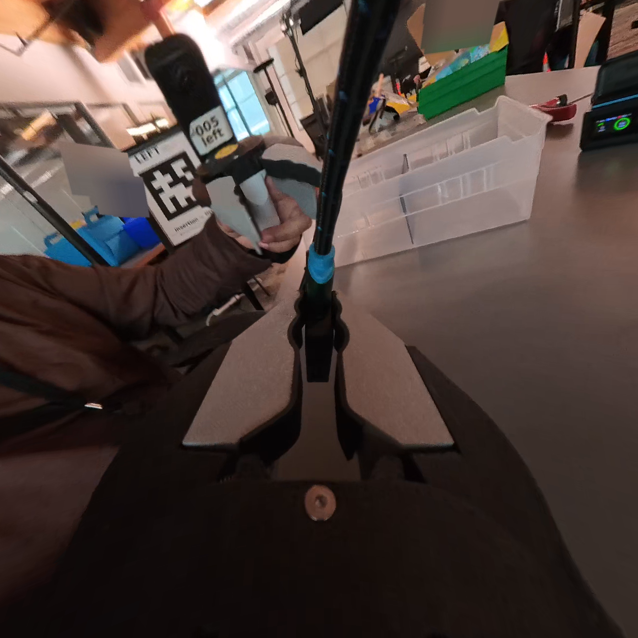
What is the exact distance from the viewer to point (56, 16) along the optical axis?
3.143 meters

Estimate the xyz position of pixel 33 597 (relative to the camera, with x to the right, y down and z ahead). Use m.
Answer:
(-0.259, 0.253, 0.242)

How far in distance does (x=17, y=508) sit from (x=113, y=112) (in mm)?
6006

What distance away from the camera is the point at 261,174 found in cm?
25.8

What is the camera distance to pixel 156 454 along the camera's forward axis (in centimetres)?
6.1

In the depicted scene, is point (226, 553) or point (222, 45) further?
point (222, 45)

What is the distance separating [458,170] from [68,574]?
377 mm

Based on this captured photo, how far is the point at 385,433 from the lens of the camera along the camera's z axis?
66 millimetres

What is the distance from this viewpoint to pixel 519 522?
5.1 centimetres

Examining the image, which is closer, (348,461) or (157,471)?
(157,471)

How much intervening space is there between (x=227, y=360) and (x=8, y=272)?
1.477ft

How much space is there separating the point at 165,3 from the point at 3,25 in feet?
6.127

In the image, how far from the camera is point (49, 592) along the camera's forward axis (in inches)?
9.70

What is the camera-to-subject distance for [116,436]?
31.7 cm

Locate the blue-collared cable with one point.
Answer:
[321,265]

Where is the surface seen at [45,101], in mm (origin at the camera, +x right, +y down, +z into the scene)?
(-3344, -2657, 3275)

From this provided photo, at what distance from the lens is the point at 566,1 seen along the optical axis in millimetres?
1109

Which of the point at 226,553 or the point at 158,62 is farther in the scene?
the point at 158,62
